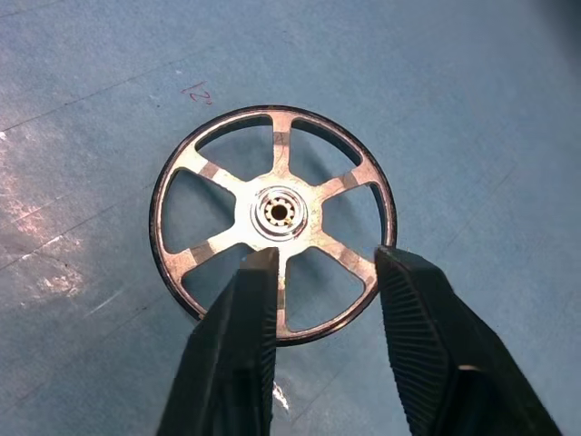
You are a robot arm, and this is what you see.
depth to the spot at pixel <198, 62>: 0.162 meters
the spot at pixel <342, 64> distance from the spot at pixel <198, 62>: 0.086 meters
nearer to lens (the spot at pixel <539, 322> / the spot at pixel <98, 110>): The spot at pixel <98, 110>
deeper object, the spot at pixel <248, 198> vs the spot at pixel <444, 222>: The spot at pixel <444, 222>
true distance the spot at pixel <98, 110> to the spot at pixel <248, 198>: 0.070 meters
3D distance between the spot at pixel <338, 39> and the spot at pixel <444, 222>: 0.125 meters
